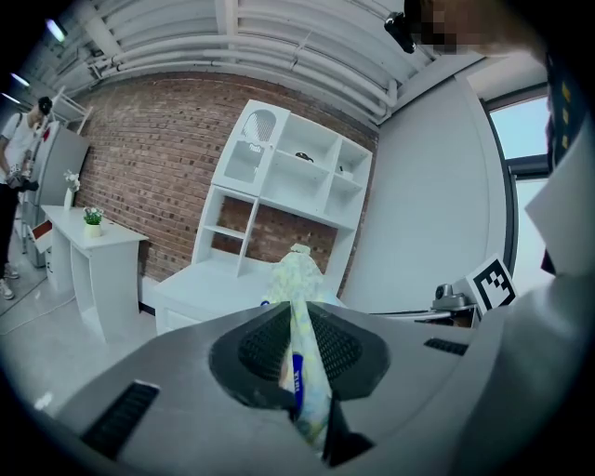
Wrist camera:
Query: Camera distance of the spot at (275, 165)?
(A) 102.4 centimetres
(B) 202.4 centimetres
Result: (A) 102.4 centimetres
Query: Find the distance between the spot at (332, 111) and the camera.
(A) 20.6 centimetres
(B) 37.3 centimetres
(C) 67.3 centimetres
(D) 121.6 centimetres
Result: (D) 121.6 centimetres
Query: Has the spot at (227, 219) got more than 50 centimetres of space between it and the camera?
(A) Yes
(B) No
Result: (A) Yes
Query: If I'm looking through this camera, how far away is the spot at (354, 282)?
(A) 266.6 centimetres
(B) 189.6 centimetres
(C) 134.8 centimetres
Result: (C) 134.8 centimetres
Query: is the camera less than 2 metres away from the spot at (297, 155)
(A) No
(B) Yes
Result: (B) Yes
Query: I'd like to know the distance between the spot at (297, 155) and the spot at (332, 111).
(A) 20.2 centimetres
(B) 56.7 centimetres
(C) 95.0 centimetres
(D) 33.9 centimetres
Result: (C) 95.0 centimetres
